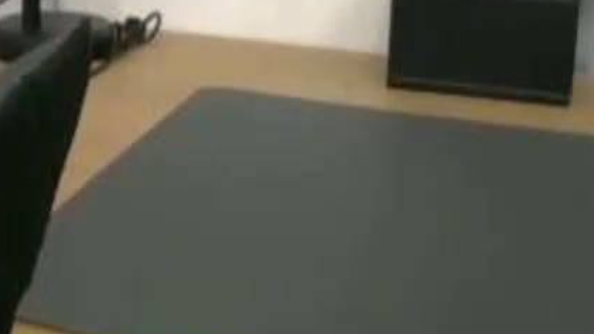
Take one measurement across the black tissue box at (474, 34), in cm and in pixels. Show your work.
Real size: about 18.9 cm
Endpoints: (391, 25), (574, 45)
Size in the image = sqrt((574 - 391)^2 + (45 - 25)^2) = 184 px
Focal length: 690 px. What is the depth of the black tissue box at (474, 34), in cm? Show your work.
Distance = focal length * real size / size in the image = 690 * 18.9 / 184 = 70.9 cm
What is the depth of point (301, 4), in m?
0.912
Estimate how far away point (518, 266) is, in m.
0.407
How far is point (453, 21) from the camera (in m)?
0.726
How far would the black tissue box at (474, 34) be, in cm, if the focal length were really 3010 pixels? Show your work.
Distance = focal length * real size / size in the image = 3010 * 18.9 / 184 = 309.2 cm
